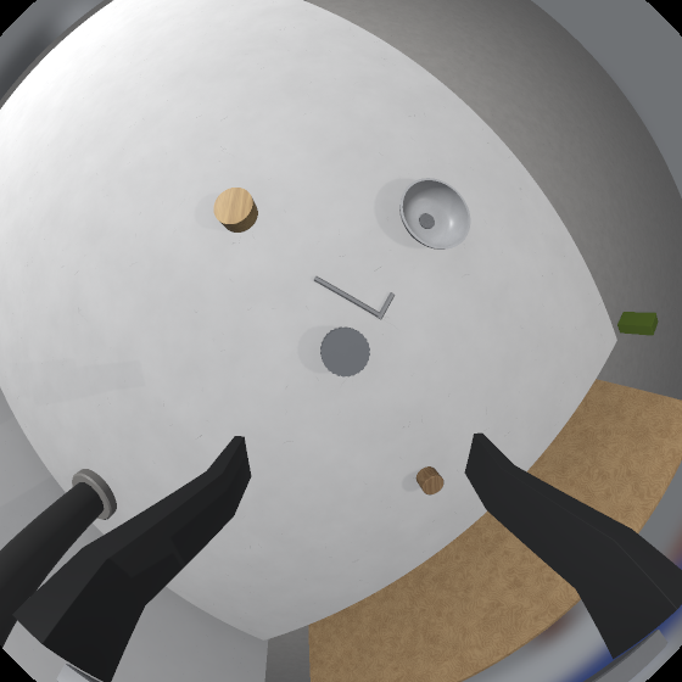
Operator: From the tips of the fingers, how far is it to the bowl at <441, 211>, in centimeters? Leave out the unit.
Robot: 31.3
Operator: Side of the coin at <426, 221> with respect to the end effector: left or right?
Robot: right
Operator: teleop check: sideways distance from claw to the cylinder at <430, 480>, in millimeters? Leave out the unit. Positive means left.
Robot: -102
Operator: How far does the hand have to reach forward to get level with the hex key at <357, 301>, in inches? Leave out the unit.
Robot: 8.6
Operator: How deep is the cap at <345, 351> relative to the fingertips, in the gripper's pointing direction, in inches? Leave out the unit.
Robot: 7.4
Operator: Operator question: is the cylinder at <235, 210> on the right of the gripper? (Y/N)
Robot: N
